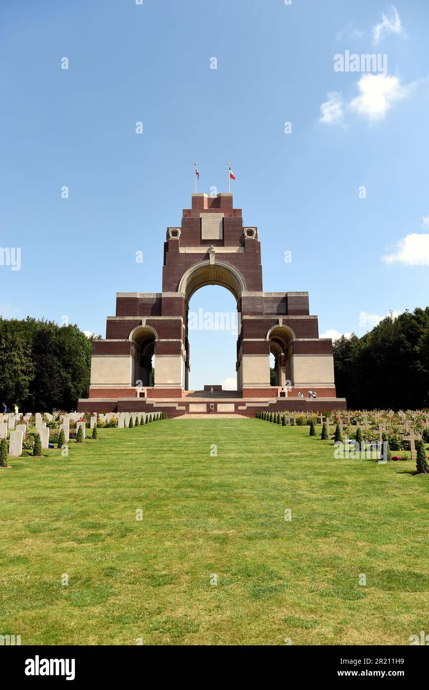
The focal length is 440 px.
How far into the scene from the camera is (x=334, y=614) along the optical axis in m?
3.40

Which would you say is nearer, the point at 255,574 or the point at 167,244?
the point at 255,574

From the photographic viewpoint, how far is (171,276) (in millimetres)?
51062

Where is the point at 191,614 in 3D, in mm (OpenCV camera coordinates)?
(-178, 2060, 3379)

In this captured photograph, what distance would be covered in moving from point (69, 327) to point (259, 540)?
60470 mm

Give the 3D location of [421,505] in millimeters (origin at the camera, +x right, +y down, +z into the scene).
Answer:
(3098, 2404, 6613)

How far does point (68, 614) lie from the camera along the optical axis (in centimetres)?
340

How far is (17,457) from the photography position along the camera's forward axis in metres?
11.9

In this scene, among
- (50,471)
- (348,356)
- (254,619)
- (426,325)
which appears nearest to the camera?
(254,619)

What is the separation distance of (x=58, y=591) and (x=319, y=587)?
226 cm

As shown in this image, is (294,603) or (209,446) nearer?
(294,603)

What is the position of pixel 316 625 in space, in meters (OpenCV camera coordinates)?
(0.75, 2.05, 3.23)

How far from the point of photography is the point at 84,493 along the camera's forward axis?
743cm

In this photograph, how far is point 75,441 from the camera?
1566cm

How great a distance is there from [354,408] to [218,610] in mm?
61927

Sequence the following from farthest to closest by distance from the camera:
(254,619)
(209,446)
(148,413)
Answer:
1. (148,413)
2. (209,446)
3. (254,619)

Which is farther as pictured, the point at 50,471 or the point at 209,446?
the point at 209,446

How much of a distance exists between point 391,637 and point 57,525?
412 cm

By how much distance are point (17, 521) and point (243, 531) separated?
3.01 metres

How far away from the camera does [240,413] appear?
40.0m

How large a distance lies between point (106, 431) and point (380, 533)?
17.3 metres

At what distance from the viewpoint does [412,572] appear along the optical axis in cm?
419

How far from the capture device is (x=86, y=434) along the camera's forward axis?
697 inches
